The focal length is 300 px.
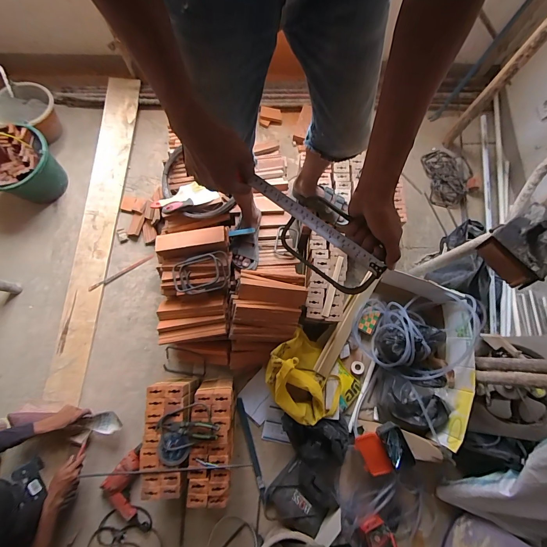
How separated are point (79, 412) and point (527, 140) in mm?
2204

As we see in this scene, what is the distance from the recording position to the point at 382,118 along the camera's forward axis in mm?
395

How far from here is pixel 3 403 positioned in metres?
1.165

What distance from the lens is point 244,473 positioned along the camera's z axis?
1151 mm

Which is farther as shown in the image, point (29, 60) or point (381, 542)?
point (29, 60)

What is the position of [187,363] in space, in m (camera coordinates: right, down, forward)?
(-0.349, 0.367, 1.231)

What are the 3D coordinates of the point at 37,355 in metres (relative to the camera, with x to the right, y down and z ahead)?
(-0.955, 0.333, 1.223)

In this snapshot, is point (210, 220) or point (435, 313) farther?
point (435, 313)

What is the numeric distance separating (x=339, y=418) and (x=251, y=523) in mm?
499

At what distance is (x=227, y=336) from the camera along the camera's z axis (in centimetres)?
109.9

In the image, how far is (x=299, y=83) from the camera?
5.134ft

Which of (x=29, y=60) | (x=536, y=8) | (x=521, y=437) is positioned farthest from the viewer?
(x=29, y=60)

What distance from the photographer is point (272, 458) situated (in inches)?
46.24

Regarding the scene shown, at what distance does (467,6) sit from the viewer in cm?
31.2

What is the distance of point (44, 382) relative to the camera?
1.201m

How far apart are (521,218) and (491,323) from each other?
1.096m

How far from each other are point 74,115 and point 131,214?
590 millimetres

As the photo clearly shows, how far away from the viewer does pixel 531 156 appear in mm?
1396

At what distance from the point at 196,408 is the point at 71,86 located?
1635mm

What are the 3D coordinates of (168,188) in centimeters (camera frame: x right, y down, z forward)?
(-38.4, -30.8, 110.2)

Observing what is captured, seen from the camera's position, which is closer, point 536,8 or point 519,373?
point 519,373

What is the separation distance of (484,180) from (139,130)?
5.569 ft

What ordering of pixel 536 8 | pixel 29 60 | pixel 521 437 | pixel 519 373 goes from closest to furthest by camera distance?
pixel 519 373, pixel 521 437, pixel 536 8, pixel 29 60
